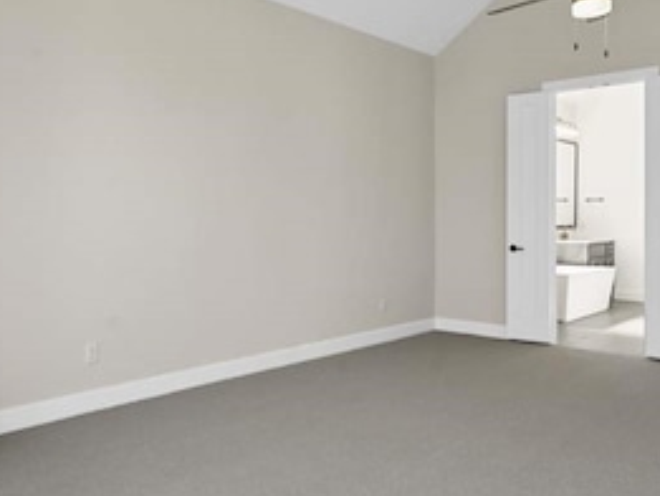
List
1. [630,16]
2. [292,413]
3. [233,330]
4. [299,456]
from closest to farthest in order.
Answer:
[299,456] < [292,413] < [233,330] < [630,16]

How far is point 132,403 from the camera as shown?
14.1ft

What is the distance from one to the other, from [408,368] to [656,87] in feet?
10.2

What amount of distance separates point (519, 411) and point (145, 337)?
2416 mm

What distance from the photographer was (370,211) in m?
6.39

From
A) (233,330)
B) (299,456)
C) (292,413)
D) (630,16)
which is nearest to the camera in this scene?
(299,456)

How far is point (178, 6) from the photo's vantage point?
14.9 feet

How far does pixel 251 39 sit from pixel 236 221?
1.40 meters

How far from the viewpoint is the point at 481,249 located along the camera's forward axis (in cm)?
698

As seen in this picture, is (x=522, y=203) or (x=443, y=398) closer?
(x=443, y=398)

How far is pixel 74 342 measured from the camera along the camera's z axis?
13.1 feet

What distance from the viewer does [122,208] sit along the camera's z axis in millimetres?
4240

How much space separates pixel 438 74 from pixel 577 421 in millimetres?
4097

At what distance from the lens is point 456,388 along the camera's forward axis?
4.93m

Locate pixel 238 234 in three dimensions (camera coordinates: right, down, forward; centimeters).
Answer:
(-71, -11, 507)

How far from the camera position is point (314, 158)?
18.9ft

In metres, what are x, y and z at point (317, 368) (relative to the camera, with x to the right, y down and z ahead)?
(-0.14, 0.94, 5.45)

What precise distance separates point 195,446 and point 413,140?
425 centimetres

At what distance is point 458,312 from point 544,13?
9.77 ft

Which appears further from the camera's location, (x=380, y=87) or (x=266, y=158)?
(x=380, y=87)

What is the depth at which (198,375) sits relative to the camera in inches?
189

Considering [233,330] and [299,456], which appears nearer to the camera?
[299,456]

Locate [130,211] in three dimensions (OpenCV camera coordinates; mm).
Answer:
(-1308, -240, 4288)
